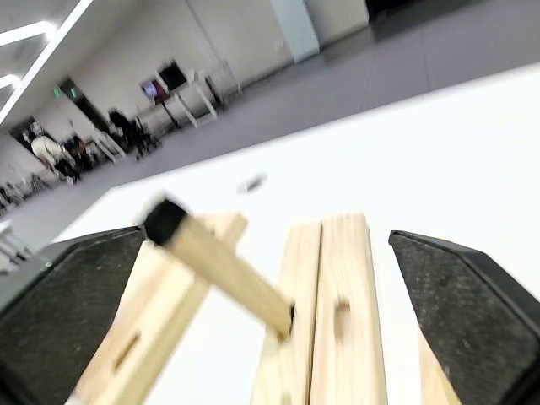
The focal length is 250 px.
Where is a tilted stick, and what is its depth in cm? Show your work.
Location: (224, 269)
Opposite edges: (211, 282), (234, 252)
Apparent size = sqrt((234 - 211)^2 + (282 - 252)^2) = 38 px
Physical size ≈ 2.1 cm
Distance = focal length * physical size / apparent size = 250 * 2.1 / 38 = 13.8 cm
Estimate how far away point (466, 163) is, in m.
0.24
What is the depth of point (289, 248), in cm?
24.7
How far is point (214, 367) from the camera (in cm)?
20.5
